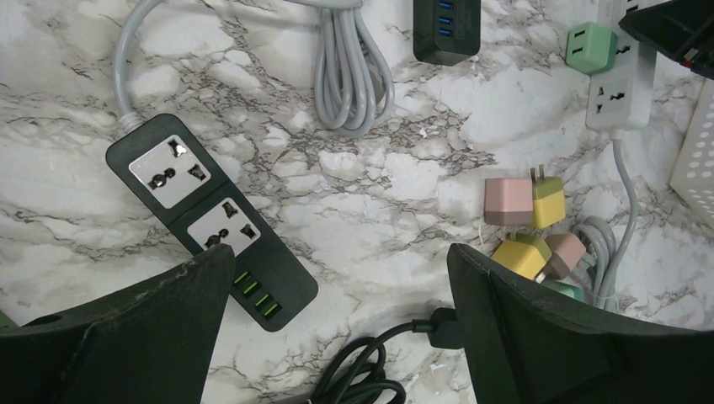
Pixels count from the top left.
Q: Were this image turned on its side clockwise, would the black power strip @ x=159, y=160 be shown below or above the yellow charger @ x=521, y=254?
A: Above.
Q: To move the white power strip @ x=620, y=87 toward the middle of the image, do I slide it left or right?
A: Left.
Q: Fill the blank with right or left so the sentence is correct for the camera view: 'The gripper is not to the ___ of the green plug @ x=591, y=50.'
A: Right.
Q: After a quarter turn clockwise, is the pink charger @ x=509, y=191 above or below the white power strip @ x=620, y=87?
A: Above.
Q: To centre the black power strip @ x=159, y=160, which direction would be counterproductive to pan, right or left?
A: Right.
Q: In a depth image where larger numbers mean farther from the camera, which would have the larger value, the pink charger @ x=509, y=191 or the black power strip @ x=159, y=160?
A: The pink charger.
